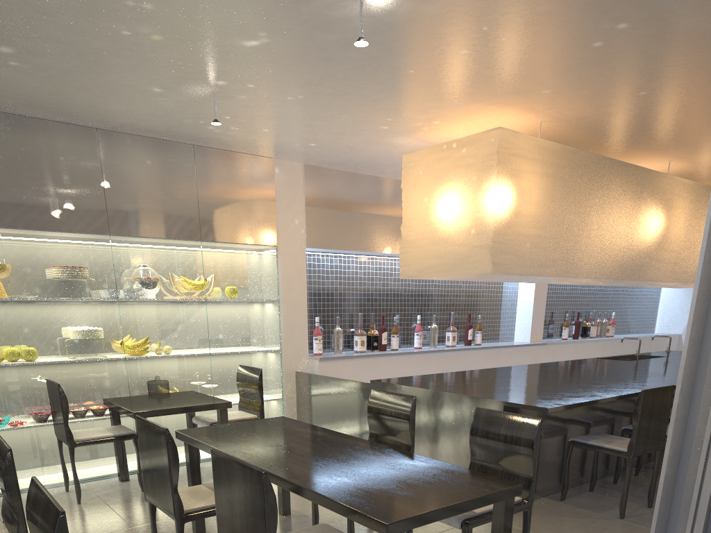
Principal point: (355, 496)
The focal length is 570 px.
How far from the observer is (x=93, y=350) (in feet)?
6.95

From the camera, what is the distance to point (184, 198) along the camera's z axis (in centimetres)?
218

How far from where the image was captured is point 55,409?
6.38 ft

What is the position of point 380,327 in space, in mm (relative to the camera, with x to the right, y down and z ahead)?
(129, -883, 2985)

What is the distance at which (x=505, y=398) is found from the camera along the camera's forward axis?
1.83 metres

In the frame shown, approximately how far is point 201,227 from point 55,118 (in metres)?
0.56

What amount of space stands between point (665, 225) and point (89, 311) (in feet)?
7.77

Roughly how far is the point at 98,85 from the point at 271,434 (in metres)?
1.07

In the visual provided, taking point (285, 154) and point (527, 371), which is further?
point (527, 371)

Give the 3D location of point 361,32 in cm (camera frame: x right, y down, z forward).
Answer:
(1, -92, 114)

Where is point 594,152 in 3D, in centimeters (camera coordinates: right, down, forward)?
(95, -136, 226)

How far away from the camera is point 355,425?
2394 mm

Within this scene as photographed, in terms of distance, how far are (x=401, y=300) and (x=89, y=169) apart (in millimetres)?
1646

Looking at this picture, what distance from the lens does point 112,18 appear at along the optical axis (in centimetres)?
120

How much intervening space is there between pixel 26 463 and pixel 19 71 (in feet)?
3.91

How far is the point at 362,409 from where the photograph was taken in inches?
92.0

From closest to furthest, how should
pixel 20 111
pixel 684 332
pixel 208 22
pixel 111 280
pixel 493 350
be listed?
pixel 208 22 → pixel 20 111 → pixel 111 280 → pixel 493 350 → pixel 684 332

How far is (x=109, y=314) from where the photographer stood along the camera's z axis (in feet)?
6.96

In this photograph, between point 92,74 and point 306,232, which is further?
point 306,232

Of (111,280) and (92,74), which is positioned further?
(111,280)

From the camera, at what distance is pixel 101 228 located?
2.03m

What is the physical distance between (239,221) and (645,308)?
3.75 meters

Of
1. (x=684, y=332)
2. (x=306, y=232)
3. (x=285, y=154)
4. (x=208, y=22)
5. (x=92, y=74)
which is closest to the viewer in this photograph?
(x=208, y=22)
